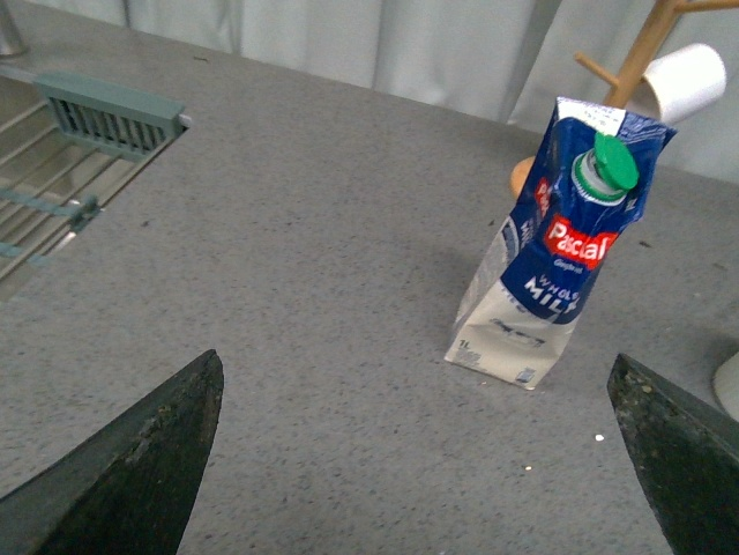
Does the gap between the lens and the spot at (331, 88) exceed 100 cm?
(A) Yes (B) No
(B) No
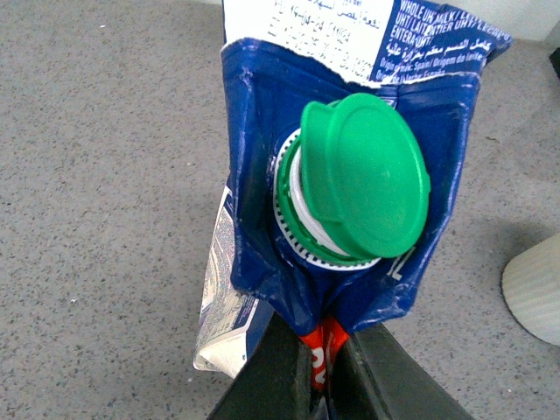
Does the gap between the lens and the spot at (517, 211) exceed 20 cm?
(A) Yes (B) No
(A) Yes
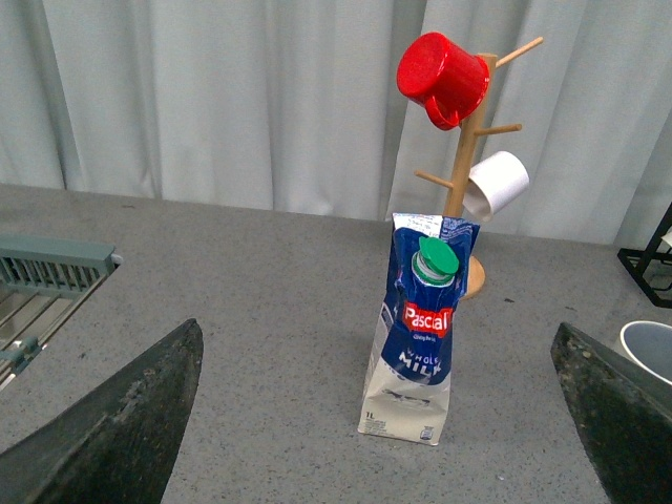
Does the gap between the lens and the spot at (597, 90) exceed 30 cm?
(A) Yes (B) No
(A) Yes
